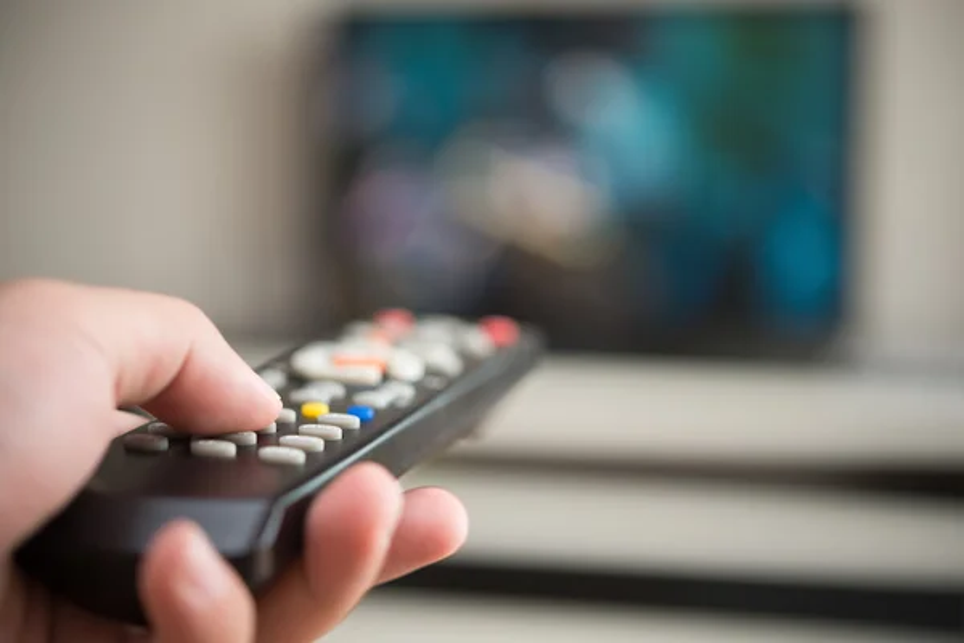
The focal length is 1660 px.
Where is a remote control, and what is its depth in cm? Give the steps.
Location: (281, 460)
Edges: (36, 576), (532, 330)
Span in pixels = √((532 - 36)² + (576 - 330)²) = 554 px
Physical span ≈ 12.5 cm
Depth = focal length · physical span / span in pixels = 1660 · 12.5 / 554 = 37.5 cm
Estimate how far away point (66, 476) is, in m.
0.341
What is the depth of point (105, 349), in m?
0.347
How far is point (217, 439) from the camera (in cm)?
37.8
